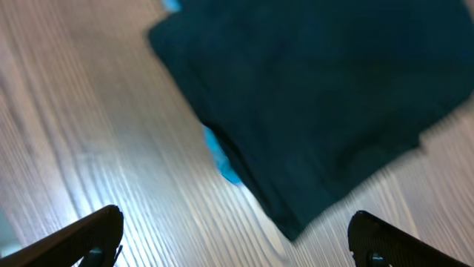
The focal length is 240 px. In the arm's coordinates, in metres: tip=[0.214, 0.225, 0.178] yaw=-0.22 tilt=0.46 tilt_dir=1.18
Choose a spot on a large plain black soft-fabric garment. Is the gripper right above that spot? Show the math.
Large plain black soft-fabric garment: pixel (316, 80)
Where the gripper would land: (223, 162)
Offset right in the picture ≈ 0.107 m
Offset up in the picture ≈ 0.096 m
Picture right, in the arm's axes = (cos(yaw), sin(yaw)) = (cos(-0.22), sin(-0.22)) = (0.976, -0.218)
Picture up, in the arm's axes = (-sin(yaw), cos(yaw)) = (0.218, 0.976)
Move = offset right * picture right + offset up * picture up = 0.107 * (0.976, -0.218) + 0.096 * (0.218, 0.976) = (0.125, 0.070) m
Target = tip + move = (0.214, 0.225) + (0.125, 0.070) = (0.339, 0.295) m
Distance to move = sqrt(0.125^2 + 0.070^2) = 0.143 m
Lined up (within 0.02 m)? 0.143 >= 0.02, so no
